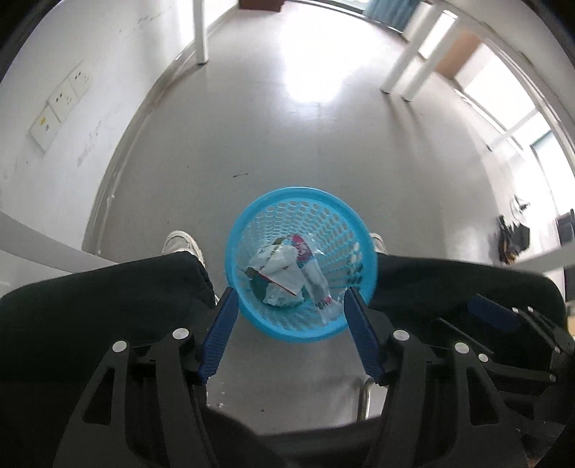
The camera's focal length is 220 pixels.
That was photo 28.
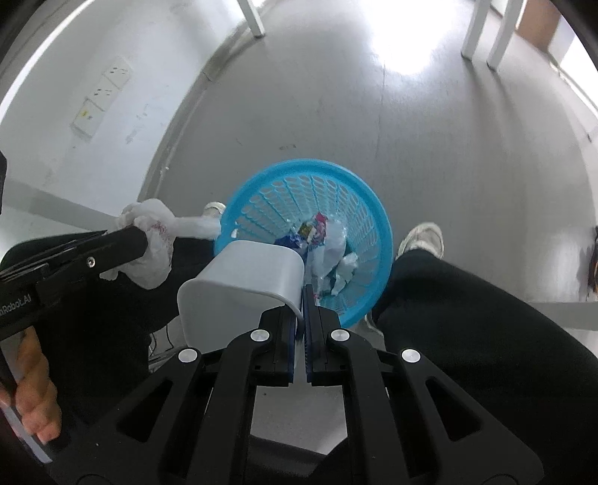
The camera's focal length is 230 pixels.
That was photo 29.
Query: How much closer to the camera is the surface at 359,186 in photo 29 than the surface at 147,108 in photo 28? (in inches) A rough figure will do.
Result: 13
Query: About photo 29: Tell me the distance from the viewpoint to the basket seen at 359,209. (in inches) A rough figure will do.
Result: 14
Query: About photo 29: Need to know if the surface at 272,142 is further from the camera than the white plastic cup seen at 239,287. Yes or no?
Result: yes
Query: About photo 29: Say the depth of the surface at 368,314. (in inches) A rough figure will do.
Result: 19
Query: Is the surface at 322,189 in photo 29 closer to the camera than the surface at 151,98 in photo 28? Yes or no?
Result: yes
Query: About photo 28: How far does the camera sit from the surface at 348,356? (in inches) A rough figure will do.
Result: 22
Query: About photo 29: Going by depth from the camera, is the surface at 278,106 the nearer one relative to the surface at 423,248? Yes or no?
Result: no
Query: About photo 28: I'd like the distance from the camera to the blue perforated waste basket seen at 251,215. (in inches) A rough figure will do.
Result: 15
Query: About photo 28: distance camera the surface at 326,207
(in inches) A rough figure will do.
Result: 17
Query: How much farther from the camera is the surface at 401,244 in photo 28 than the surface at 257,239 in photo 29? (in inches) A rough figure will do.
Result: 10
